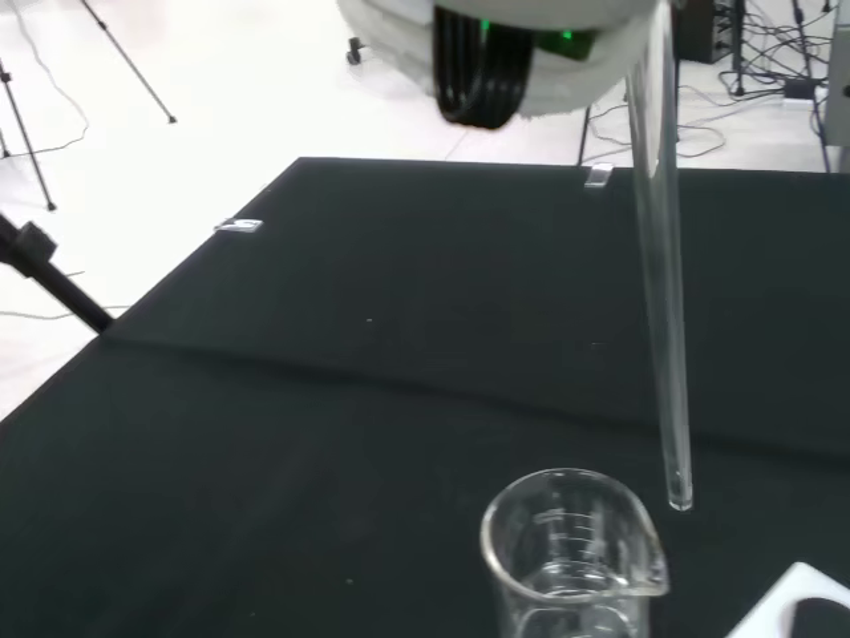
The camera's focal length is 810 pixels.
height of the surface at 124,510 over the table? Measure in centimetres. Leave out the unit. 0.0
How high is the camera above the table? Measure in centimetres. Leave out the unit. 37.1
